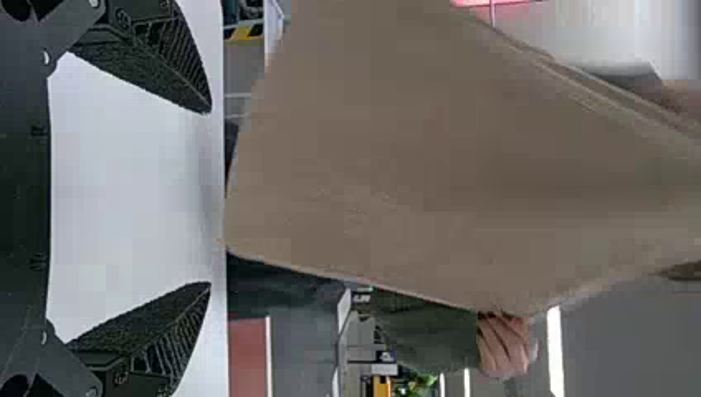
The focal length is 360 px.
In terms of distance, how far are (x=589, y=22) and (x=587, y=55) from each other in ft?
0.592

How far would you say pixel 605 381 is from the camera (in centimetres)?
280.4

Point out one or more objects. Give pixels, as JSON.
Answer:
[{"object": "towel", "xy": [414, 166]}]

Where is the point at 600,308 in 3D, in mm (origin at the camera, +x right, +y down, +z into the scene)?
(2012, 897, 2850)

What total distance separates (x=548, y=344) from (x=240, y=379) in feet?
10.862

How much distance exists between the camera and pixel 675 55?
70.73 inches

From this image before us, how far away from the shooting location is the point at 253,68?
2050 millimetres

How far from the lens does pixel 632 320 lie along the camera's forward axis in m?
2.485

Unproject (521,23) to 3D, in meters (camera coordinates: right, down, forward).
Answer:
(0.913, -0.924, 1.896)

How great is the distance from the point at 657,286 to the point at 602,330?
0.782 metres

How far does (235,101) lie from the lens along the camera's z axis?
2.017 metres

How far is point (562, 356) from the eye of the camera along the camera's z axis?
3.467 metres

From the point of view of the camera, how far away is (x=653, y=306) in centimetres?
226.6

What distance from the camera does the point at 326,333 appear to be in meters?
5.161
